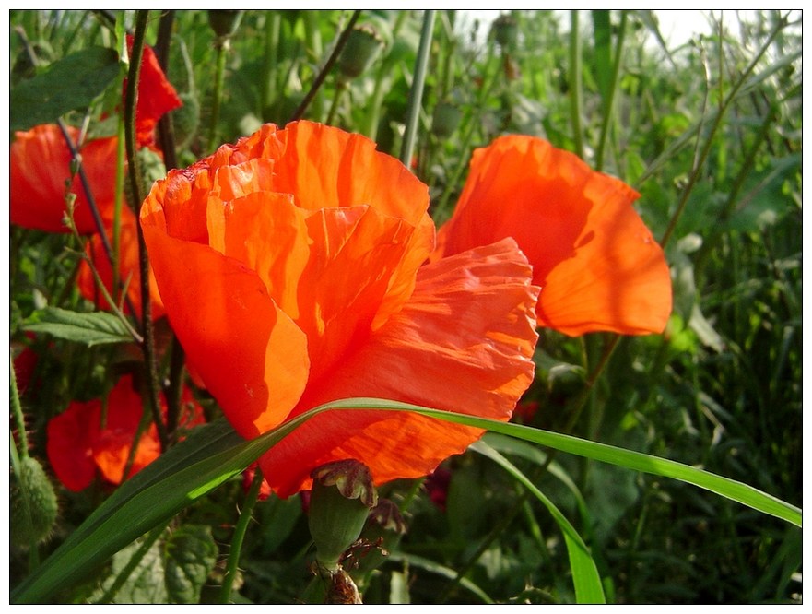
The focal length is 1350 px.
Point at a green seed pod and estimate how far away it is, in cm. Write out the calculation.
Pixel: (339, 508)
Edge pixels: (325, 568), (350, 460)
Span in the image = √((350 - 325)² + (568 - 460)²) = 111 px
Actual span ≈ 1.9 cm
Depth = focal length × actual span / span in the image = 1350 × 1.9 / 111 = 23.1 cm
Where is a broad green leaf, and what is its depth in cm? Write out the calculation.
Pixel: (238, 454)
Edge pixels: (11, 597), (796, 509)
Span in the image = √((796 - 11)² + (597 - 509)²) = 790 px
Actual span ≈ 12.5 cm
Depth = focal length × actual span / span in the image = 1350 × 12.5 / 790 = 21.4 cm
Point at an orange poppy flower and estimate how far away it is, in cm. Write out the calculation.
Pixel: (335, 301)
Edge pixels: (158, 183), (506, 418)
Span in the image = √((506 - 158)² + (418 - 183)²) = 420 px
Actual span ≈ 7.0 cm
Depth = focal length × actual span / span in the image = 1350 × 7.0 / 420 = 22.5 cm
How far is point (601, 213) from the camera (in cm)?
29.4
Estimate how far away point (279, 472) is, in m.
0.227
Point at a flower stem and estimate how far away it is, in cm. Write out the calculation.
Pixel: (139, 198)
Edge pixels: (135, 14), (161, 449)
Span in the image = √((161 - 135)² + (449 - 14)²) = 436 px
Actual span ≈ 8.8 cm
Depth = focal length × actual span / span in the image = 1350 × 8.8 / 436 = 27.2 cm
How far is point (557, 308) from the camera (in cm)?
29.4
